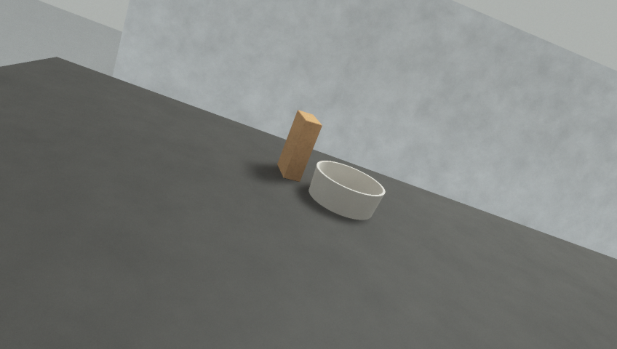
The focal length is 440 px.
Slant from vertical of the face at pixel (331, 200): 5°
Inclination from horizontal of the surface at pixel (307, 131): 90°
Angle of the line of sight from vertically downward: 72°
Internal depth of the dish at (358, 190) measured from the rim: 4 centimetres
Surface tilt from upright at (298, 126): 1°
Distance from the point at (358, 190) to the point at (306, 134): 13 centimetres
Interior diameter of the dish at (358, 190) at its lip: 10 centimetres
